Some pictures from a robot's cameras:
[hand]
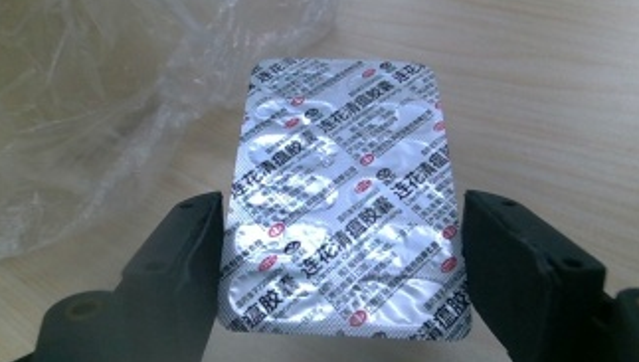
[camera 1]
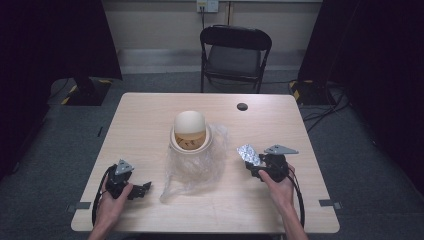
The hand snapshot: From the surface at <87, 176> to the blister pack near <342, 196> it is 145 mm.
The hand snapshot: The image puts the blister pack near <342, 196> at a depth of 94 mm.
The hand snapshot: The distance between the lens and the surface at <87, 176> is 189 mm.
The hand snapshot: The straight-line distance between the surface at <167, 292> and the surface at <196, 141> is 150 mm.
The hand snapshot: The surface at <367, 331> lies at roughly 81 mm from the camera.
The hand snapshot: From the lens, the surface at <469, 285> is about 89 mm away.
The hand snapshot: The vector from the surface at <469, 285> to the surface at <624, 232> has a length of 109 mm.
